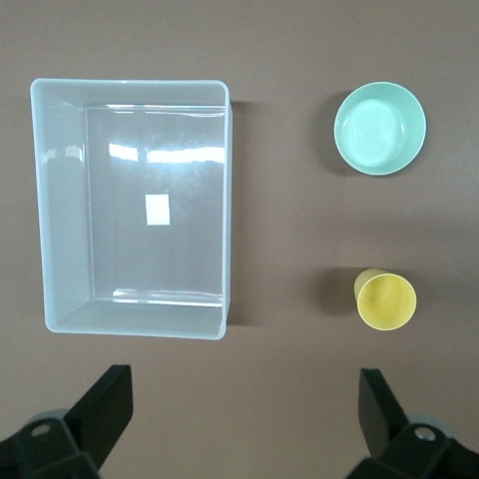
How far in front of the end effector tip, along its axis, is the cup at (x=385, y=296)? Around 40.8 cm.
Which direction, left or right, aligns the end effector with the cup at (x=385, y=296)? Right.
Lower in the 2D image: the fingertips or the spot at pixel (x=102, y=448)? The spot at pixel (x=102, y=448).
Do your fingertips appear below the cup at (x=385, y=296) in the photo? Yes.
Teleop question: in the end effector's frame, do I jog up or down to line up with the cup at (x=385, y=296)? Down.
